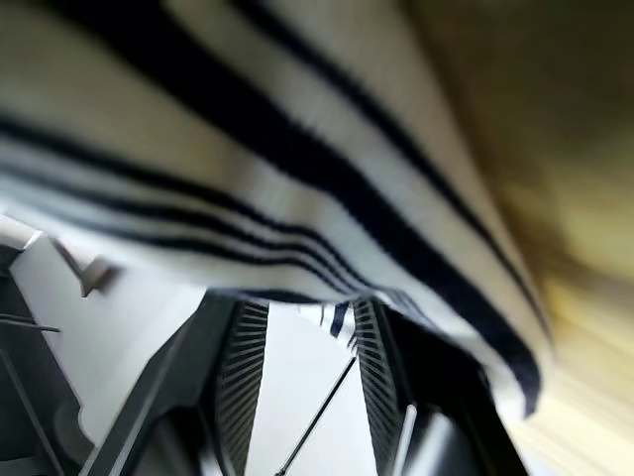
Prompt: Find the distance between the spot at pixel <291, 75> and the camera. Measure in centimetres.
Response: 3.1 centimetres

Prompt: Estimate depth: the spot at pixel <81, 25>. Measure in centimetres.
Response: 4.5 centimetres

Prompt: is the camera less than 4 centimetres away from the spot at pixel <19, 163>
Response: No

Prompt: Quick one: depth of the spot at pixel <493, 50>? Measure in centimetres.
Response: 3.6 centimetres

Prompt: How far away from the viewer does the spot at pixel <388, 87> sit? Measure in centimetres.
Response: 3.1 centimetres

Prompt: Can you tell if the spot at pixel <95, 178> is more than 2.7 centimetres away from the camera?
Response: Yes

